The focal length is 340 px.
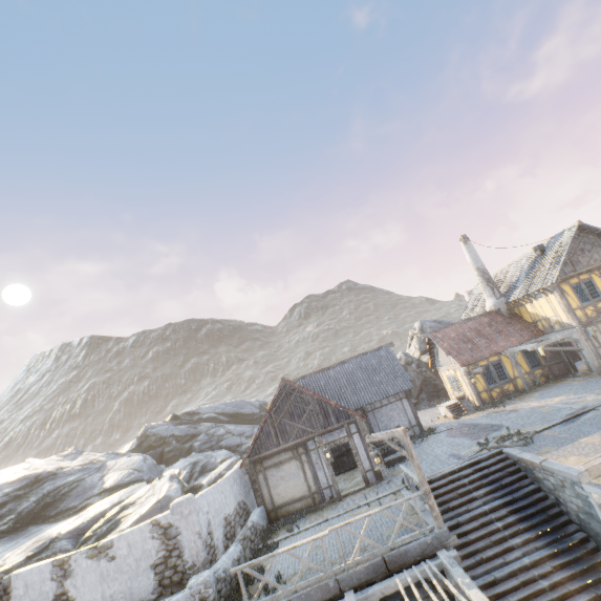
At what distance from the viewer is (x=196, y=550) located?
11.0 meters

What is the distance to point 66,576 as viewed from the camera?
35.9ft

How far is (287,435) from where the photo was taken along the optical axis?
1609 cm

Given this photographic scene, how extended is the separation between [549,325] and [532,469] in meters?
13.3

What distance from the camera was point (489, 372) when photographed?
22.3 m

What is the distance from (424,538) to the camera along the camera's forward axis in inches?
388

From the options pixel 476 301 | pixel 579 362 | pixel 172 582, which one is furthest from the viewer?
pixel 476 301

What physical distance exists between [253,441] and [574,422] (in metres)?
14.0

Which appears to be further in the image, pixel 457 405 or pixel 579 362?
pixel 579 362

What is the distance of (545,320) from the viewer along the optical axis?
871 inches

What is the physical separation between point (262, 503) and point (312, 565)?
6447 mm

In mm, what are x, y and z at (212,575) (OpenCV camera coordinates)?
(-2638, 8321, 10340)

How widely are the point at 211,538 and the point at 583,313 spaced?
76.5 ft

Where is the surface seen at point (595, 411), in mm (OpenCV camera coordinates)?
(12899, 4888, 14284)

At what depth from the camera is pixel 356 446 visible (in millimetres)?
16096

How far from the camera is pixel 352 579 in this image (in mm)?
9589

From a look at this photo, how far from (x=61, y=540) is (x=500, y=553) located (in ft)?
60.2

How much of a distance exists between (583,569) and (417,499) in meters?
4.90

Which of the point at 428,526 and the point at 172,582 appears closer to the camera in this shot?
the point at 428,526

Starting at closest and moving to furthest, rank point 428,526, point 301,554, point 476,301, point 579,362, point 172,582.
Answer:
point 428,526 < point 172,582 < point 301,554 < point 579,362 < point 476,301

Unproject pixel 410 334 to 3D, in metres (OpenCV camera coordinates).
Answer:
(11.37, 3.52, 34.14)

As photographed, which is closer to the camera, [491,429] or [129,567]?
[129,567]

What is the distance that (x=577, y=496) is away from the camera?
10.5m
